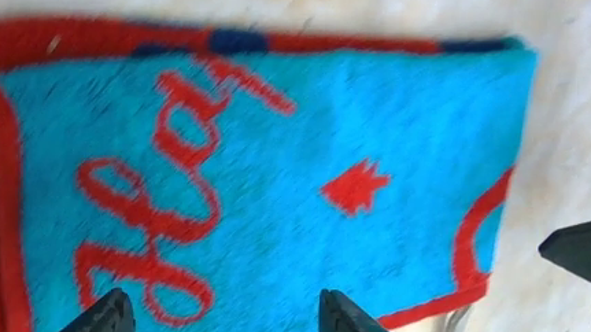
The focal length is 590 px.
Input: Tell me the along-axis distance from the gripper's tips to the towel at x=221, y=168. Answer in centimeters. Round it.
Output: 5 centimeters
